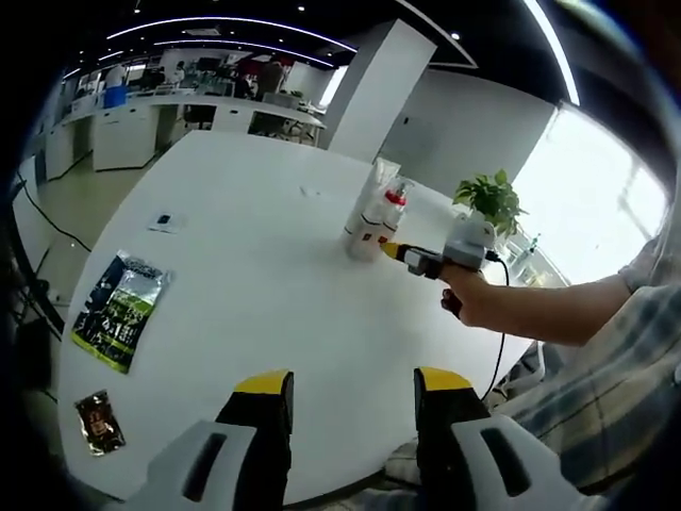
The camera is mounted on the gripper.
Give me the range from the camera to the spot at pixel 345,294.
About 34.6 cm.

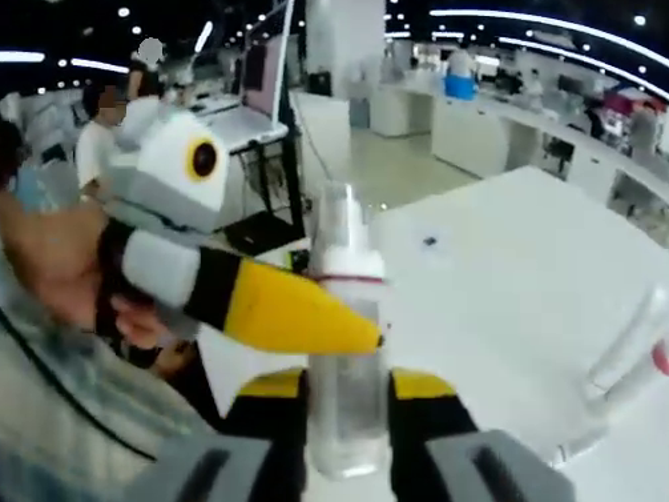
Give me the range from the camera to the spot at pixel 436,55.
About 416.2 cm.

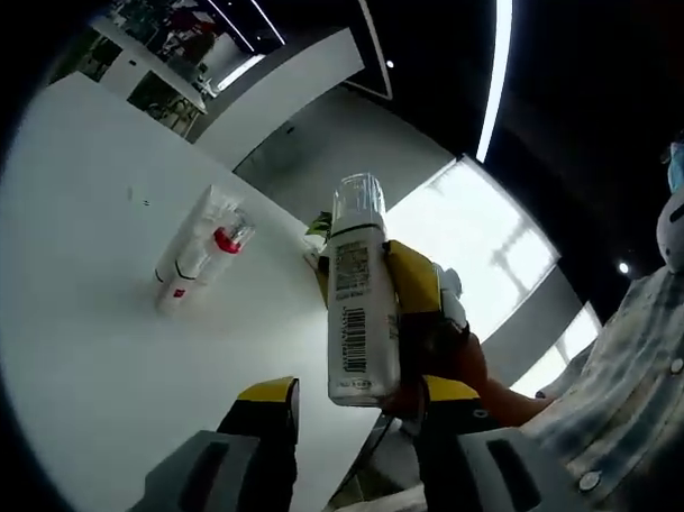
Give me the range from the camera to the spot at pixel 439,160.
About 252.9 cm.

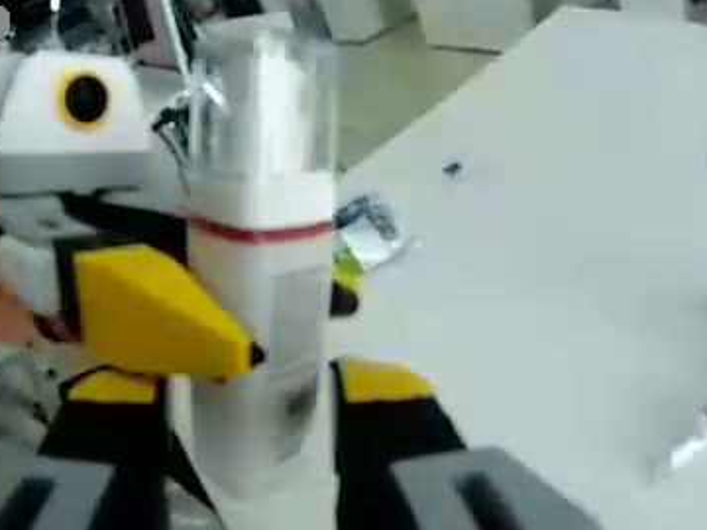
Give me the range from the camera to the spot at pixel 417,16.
About 337.1 cm.

